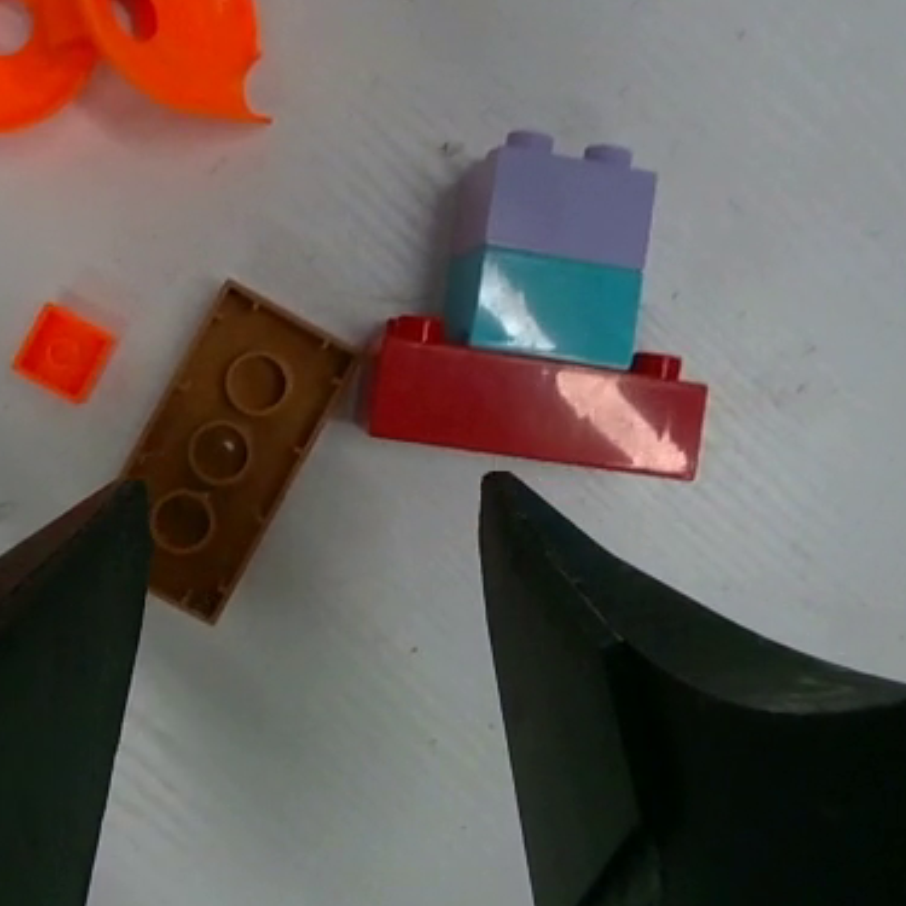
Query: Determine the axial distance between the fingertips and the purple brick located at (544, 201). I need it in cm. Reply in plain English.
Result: For the fingertips to be even with the purple brick located at (544, 201), the arm must advance 5.9 cm.
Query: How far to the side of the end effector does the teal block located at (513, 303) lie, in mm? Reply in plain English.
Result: The lateral shift required before the jaws line up with the teal block located at (513, 303) is 36 mm to the right.
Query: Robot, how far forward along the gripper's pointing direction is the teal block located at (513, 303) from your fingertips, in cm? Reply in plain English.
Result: The teal block located at (513, 303) lies ahead of the gripper tips, along the gripper axis, by 4.4 cm.
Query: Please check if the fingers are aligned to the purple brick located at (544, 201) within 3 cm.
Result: no
